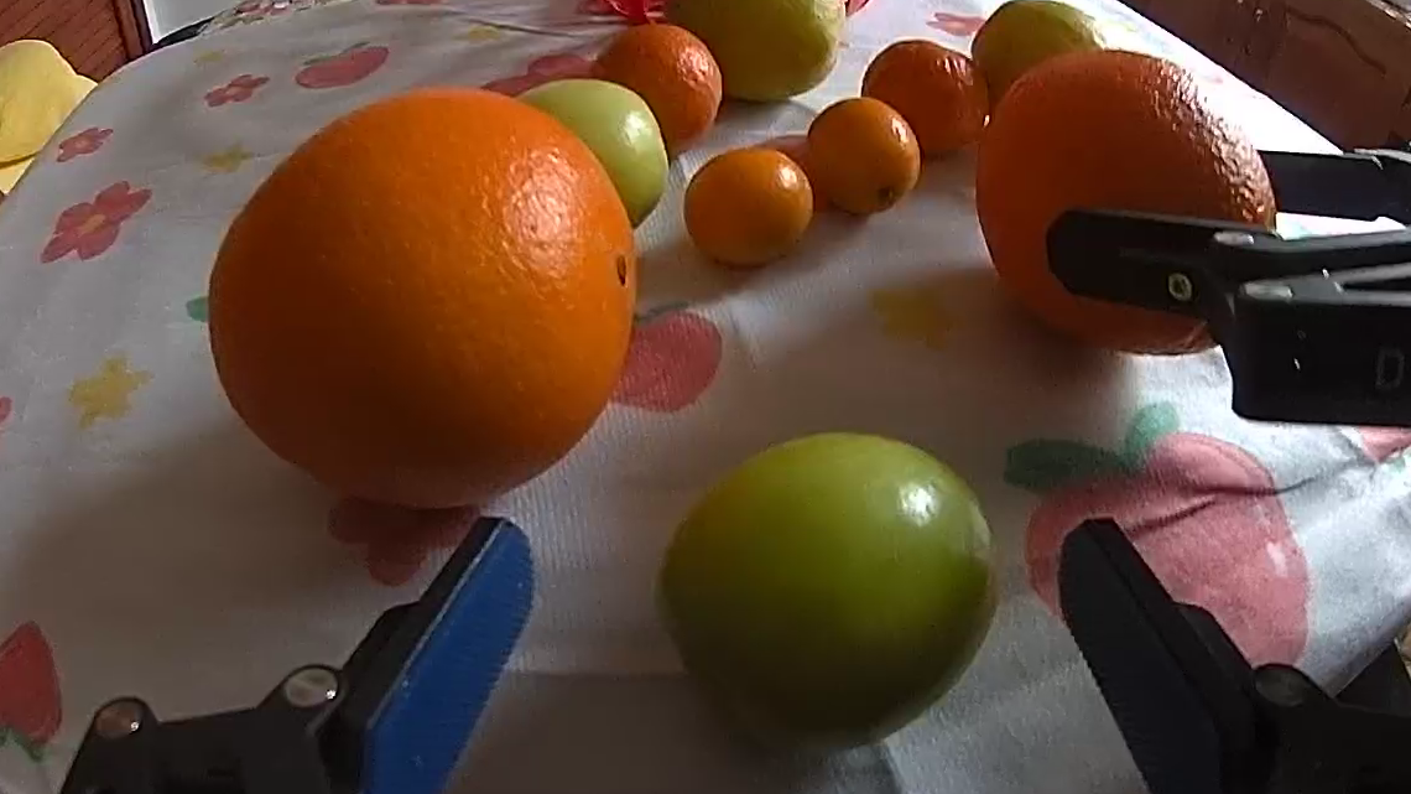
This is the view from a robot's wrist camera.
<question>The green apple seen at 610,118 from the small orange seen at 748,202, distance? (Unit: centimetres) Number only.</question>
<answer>4</answer>
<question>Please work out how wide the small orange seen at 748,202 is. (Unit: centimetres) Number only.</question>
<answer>4</answer>
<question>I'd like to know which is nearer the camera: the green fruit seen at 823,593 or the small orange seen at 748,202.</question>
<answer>green fruit</answer>
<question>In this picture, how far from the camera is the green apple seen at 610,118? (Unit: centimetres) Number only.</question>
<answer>19</answer>
